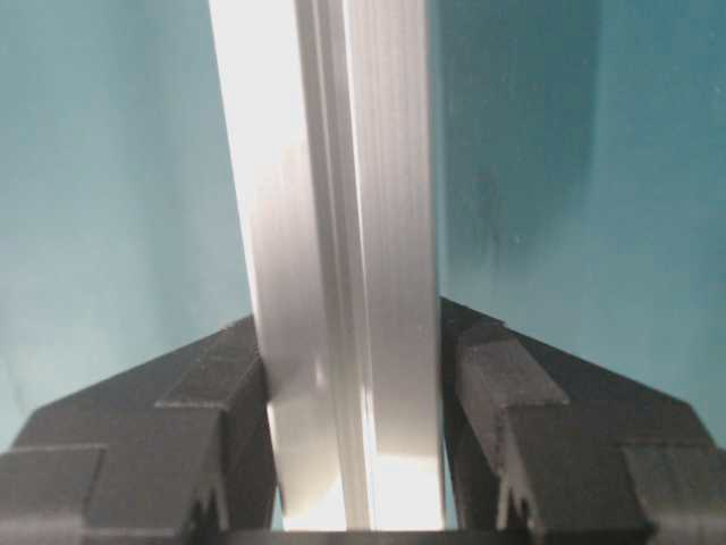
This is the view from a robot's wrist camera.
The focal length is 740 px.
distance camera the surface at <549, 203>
10.9 in
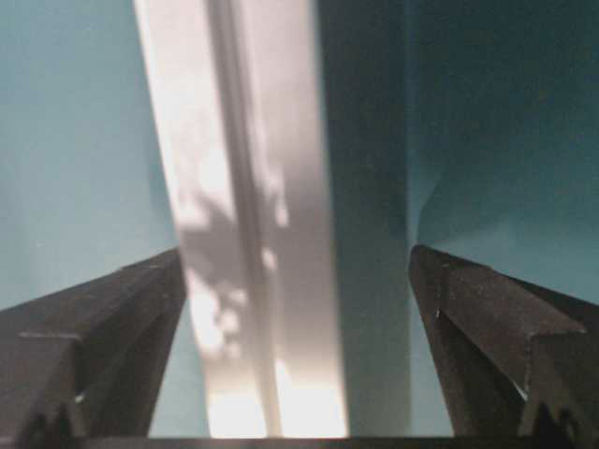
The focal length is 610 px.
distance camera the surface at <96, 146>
6.6 in
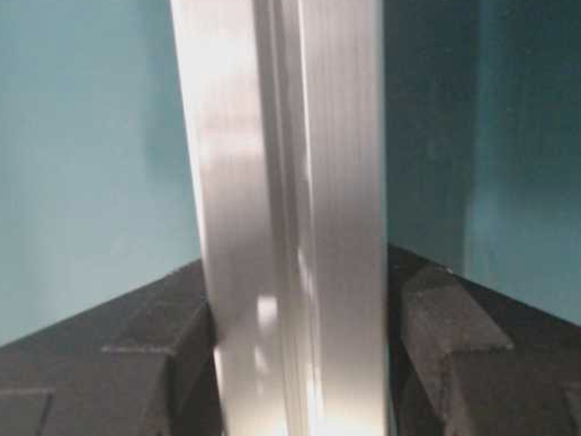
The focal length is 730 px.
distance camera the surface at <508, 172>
6.9 in
